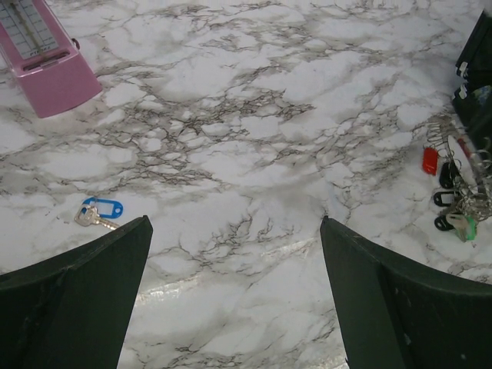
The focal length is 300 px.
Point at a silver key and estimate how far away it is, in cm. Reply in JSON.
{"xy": [88, 217], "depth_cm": 36.0}
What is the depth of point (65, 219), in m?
0.355
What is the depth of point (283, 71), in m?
0.503
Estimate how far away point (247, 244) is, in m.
0.373
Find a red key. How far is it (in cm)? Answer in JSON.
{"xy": [429, 163], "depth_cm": 45.7}
